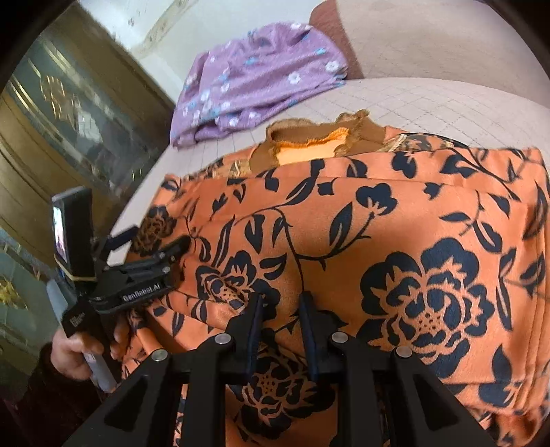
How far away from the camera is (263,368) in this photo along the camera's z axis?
11.5 centimetres

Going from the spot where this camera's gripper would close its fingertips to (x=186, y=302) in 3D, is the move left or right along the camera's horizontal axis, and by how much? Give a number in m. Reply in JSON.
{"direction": "left", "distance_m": 0.072}

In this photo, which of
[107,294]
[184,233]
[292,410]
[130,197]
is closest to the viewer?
[292,410]

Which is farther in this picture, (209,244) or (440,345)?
(209,244)

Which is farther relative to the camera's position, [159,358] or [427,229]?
[427,229]

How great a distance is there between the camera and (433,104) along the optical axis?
0.168m

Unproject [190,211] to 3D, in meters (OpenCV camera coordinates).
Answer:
(-0.100, -0.033, 0.224)

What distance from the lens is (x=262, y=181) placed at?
17.9 cm

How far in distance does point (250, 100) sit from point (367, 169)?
28.9 centimetres

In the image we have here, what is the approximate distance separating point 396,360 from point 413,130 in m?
0.211

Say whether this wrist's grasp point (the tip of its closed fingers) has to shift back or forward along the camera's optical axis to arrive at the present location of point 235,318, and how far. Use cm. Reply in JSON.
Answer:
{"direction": "back", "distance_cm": 3.4}

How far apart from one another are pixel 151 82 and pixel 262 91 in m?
0.895

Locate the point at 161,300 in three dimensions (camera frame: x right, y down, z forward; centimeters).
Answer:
(-11.1, 5.6, 17.1)

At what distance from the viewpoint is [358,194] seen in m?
0.126

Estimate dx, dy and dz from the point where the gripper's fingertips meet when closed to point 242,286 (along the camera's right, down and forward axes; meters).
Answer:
(-0.026, -0.004, 0.016)

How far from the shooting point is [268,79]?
30.0 centimetres

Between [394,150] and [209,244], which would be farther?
[209,244]

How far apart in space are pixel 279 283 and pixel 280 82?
36.2 cm

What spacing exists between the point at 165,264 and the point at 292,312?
0.398ft

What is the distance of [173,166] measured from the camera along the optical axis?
43.2cm

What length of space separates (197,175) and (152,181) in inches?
11.35

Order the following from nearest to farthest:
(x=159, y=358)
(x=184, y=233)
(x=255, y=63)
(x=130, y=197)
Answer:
(x=159, y=358) → (x=184, y=233) → (x=255, y=63) → (x=130, y=197)

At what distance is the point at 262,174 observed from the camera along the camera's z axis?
0.191 m

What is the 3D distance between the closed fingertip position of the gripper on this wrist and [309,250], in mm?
35

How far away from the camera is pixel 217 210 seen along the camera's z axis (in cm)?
19.5

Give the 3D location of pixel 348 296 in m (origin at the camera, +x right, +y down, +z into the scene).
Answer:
(0.037, 0.030, 0.106)

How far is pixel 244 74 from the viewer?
30.8 centimetres
